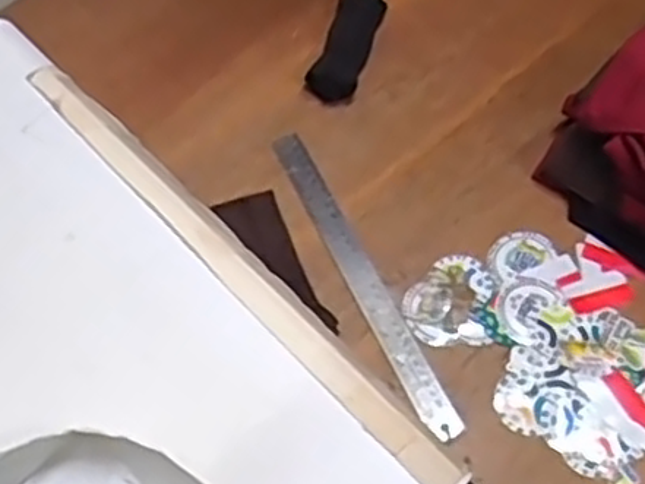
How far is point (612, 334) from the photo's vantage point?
30.97 inches

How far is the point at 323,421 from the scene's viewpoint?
1.940 feet

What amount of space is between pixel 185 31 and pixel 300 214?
0.874 ft

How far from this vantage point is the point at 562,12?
0.968 m

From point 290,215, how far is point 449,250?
0.148 metres

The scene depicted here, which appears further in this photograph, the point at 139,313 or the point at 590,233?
the point at 590,233

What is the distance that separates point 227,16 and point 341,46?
0.452 ft

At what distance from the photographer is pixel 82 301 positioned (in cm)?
63.2

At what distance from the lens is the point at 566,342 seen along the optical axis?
0.781 meters

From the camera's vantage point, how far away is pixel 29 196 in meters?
0.657

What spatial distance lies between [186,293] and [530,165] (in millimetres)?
400

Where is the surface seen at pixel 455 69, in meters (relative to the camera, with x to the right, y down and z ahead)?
(0.133, -0.172, 0.926)

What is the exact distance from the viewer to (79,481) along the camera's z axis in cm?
55.8

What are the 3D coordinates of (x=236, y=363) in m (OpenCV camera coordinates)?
(-0.056, 0.079, 0.612)

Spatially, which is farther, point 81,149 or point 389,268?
point 389,268

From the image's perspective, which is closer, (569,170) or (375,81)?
(569,170)

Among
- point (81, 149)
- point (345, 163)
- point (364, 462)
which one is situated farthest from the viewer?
point (345, 163)

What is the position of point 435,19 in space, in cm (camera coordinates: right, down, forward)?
(11.6, -22.8, 95.3)

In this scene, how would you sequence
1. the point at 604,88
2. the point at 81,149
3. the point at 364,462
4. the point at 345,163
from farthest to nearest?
the point at 345,163, the point at 604,88, the point at 81,149, the point at 364,462

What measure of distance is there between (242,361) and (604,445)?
0.324 meters

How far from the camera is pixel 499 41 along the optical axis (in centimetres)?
94.6

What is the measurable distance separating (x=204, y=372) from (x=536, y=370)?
305mm

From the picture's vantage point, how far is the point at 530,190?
2.846 feet
